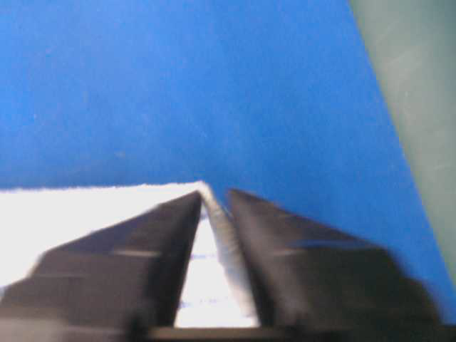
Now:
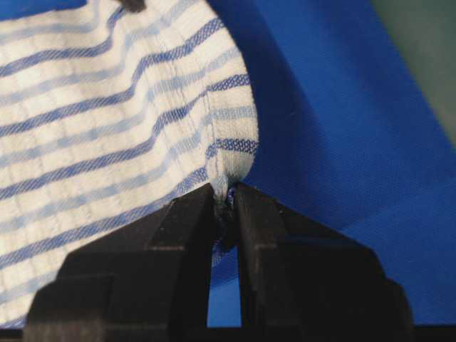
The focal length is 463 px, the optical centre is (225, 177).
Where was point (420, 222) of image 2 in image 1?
out of view
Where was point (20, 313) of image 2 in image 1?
out of view
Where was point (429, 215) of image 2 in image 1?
out of view
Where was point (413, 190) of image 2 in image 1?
out of view
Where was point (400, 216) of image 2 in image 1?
out of view
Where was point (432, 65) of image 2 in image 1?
out of view
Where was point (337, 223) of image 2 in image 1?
out of view
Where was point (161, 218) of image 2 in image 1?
on the gripper
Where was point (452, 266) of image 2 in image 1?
out of view
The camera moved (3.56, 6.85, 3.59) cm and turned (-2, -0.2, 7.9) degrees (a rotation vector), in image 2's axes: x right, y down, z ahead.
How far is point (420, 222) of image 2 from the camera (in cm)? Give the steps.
Same point in image 1: out of view, so can't triangulate
Depth ≈ 21.6 cm
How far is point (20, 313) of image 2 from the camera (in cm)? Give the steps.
Same point in image 1: out of view, so can't triangulate
Depth ≈ 18.7 cm
